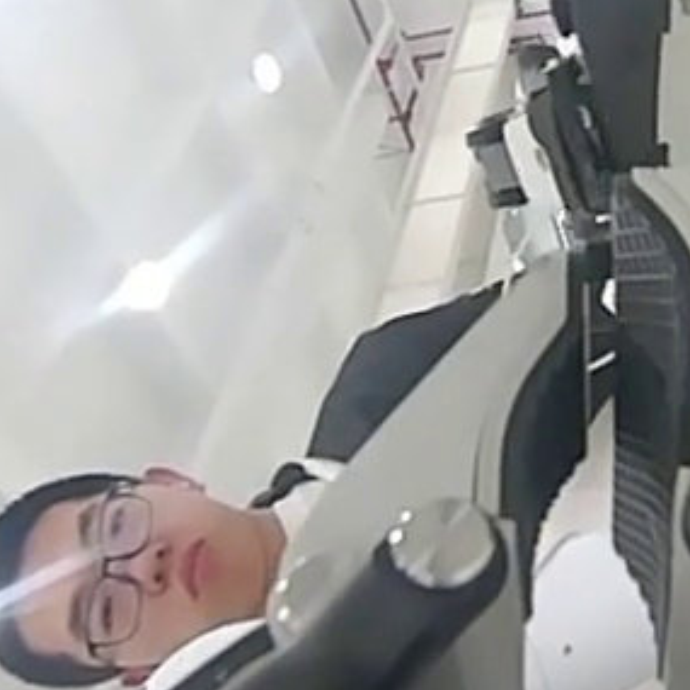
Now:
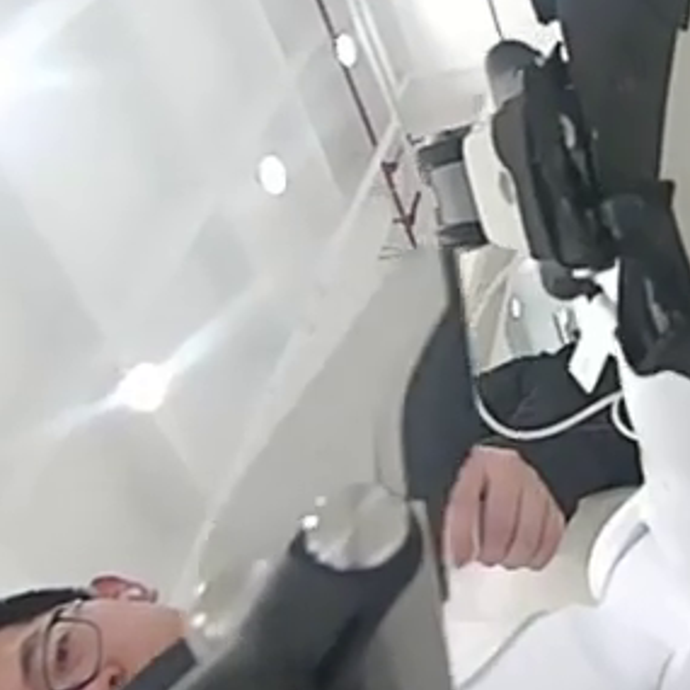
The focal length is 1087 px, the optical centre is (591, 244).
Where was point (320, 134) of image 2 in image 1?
[314, 30]
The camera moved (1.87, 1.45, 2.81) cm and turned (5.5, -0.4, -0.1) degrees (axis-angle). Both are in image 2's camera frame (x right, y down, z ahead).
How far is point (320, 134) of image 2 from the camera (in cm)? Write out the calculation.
In image 1: (314, 30)
Lens distortion: small
Corrected for the turn = (314, 30) rotated by (-5.5, 0.4, 0.1) degrees = (326, 137)
Parallax in x = 326 - 320 = 6 px, too small to triangulate
Depth: about 717.4 cm
